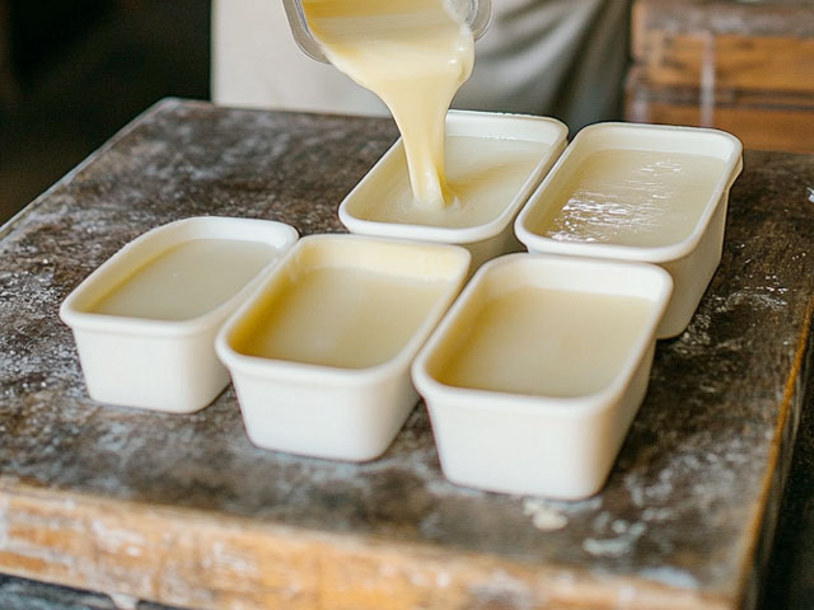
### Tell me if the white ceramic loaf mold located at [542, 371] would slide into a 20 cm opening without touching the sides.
yes

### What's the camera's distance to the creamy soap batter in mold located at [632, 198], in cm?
99.0

